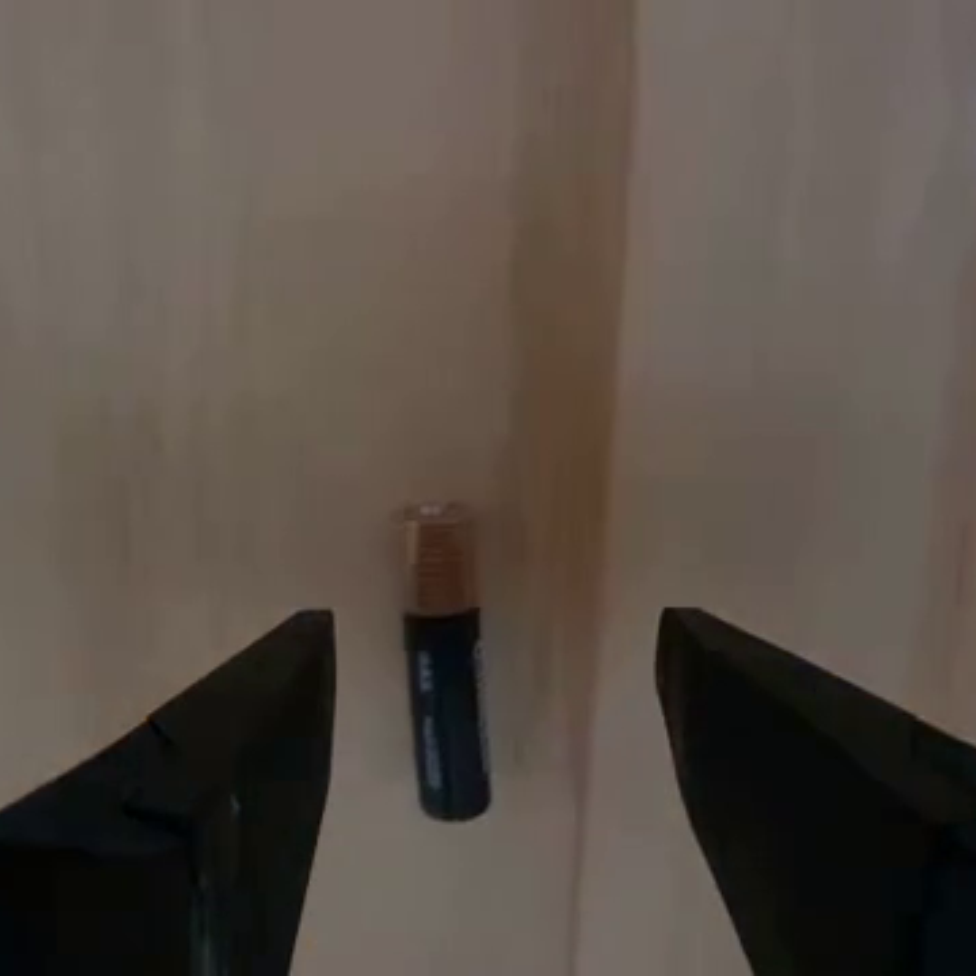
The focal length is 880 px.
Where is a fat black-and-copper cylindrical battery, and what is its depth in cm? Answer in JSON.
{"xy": [443, 619], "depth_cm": 11.7}
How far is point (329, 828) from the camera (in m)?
0.127
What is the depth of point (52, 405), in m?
0.113
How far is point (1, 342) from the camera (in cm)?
11.1
